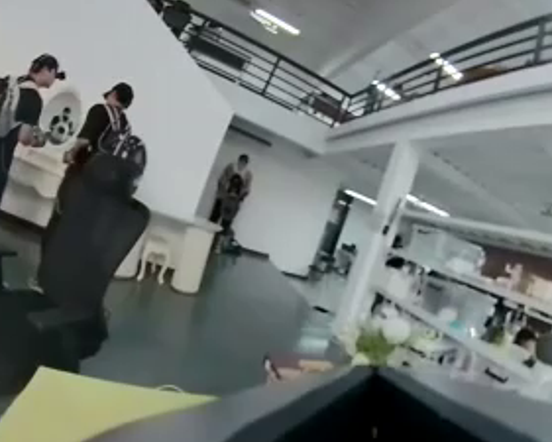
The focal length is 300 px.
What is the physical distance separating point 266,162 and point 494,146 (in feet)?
13.656

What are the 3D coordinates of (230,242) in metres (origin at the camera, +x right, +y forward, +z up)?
(-0.871, 5.849, -0.410)

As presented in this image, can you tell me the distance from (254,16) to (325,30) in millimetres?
1805

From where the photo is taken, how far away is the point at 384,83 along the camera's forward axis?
4514 millimetres

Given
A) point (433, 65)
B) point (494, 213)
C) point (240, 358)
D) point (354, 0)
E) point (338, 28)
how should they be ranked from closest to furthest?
1. point (240, 358)
2. point (433, 65)
3. point (494, 213)
4. point (354, 0)
5. point (338, 28)

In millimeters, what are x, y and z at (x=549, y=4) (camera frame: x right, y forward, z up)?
(4020, 2721, 3594)

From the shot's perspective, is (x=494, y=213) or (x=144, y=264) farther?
(x=494, y=213)

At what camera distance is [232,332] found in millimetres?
2646

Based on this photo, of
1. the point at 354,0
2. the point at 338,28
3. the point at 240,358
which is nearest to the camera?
the point at 240,358

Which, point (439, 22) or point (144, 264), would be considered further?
point (439, 22)

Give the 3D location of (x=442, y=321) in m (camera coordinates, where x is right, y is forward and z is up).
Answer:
(1.274, 2.001, -0.815)

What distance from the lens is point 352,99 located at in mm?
5445

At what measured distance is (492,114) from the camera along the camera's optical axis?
1915mm

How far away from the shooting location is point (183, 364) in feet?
6.402

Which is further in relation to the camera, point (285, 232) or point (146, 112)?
point (285, 232)

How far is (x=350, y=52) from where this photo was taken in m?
6.017

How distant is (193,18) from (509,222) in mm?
6916

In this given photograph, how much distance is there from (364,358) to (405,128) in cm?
317.3

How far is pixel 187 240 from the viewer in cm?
308.0

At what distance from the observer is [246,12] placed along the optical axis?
6.690 m

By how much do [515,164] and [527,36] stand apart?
1.529 metres

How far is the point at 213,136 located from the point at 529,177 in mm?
4001

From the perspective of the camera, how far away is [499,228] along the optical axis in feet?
5.457
